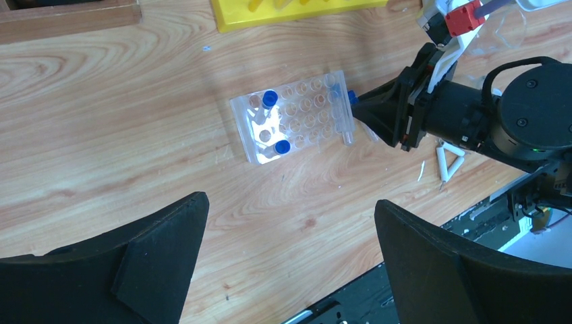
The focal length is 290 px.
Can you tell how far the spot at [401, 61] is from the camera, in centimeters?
That's 42.2 cm.
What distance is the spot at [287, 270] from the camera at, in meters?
It's roughly 0.385 m from the lens.
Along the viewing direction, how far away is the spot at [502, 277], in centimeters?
About 5.8 cm from the camera.
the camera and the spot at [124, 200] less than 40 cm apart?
Yes
